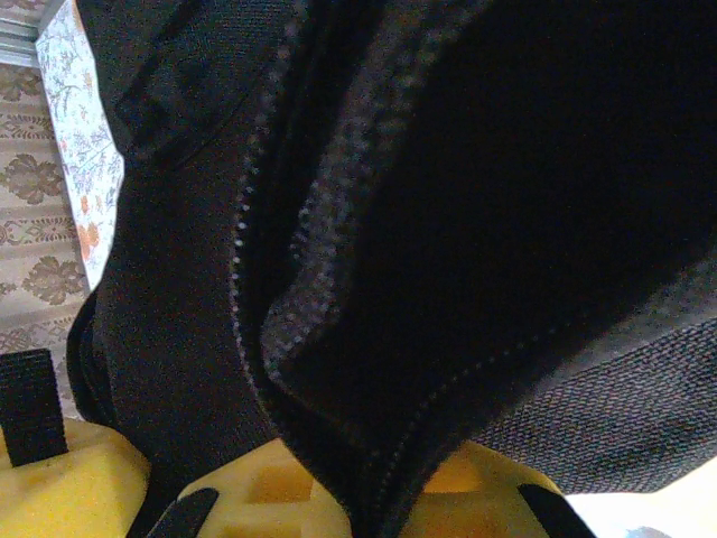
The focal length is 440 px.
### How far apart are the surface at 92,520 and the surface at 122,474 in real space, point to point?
11 millimeters

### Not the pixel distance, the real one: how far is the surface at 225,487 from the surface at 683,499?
208 millimeters

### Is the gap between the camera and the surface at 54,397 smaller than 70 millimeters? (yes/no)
No

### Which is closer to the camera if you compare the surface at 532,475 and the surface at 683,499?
The surface at 532,475

